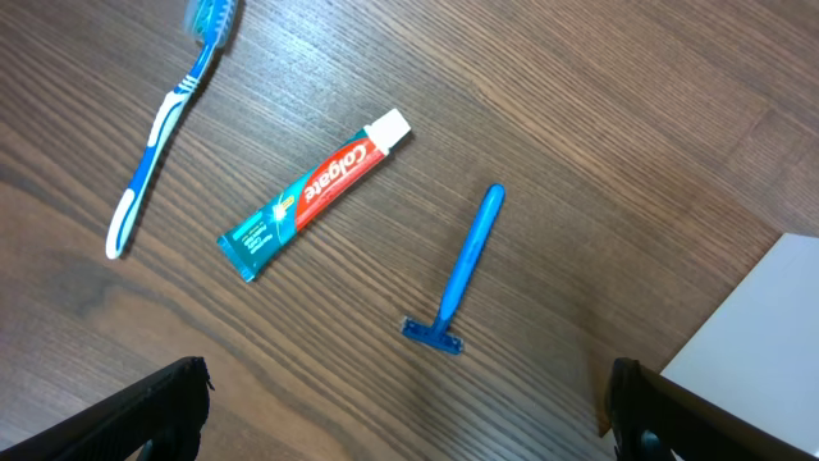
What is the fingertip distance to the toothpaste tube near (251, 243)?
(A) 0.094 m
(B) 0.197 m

B

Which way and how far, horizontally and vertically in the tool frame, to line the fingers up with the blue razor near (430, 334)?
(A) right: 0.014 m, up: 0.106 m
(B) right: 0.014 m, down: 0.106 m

B

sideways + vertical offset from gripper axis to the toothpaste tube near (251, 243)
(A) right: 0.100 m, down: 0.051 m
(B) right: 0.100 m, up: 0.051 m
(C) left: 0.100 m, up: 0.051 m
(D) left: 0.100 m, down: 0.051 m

D

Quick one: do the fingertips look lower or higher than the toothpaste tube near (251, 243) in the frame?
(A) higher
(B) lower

B

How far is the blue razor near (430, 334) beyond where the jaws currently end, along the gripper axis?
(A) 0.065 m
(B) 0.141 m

B

